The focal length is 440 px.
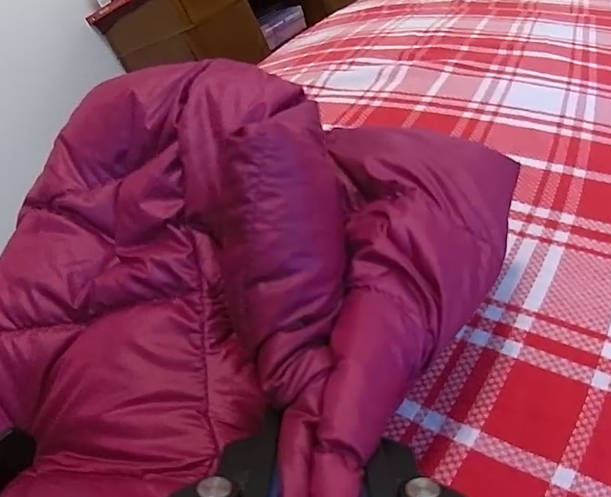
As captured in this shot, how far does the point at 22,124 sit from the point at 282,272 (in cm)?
182.5

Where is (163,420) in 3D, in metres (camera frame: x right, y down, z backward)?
(-0.038, 0.045, -0.104)

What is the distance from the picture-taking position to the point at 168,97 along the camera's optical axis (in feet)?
0.448

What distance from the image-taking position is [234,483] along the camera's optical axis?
0.070 metres

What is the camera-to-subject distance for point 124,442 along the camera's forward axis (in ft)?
0.337

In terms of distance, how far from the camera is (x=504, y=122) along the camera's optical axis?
239mm

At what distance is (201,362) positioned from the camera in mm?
112

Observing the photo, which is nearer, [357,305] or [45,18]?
[357,305]

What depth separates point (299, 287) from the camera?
0.094 m

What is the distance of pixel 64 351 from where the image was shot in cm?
12.1

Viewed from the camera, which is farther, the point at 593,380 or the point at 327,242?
the point at 593,380

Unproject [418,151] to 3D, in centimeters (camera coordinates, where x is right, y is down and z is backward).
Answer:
(3.2, -2.9, -12.0)

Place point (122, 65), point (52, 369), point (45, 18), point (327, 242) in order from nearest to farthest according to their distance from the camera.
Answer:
point (327, 242)
point (52, 369)
point (45, 18)
point (122, 65)

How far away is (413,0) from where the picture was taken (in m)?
0.528

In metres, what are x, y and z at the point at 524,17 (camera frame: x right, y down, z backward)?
(0.229, -0.254, -0.373)

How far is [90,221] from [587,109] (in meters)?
0.278

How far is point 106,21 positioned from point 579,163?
186.3 centimetres

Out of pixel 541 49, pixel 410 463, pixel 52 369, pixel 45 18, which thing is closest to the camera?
pixel 410 463

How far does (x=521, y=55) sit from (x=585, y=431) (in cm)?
30.5

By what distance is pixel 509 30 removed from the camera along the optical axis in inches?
13.76

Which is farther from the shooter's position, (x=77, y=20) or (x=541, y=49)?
(x=77, y=20)

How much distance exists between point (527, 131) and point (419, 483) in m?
0.223

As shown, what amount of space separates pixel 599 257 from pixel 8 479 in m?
0.244
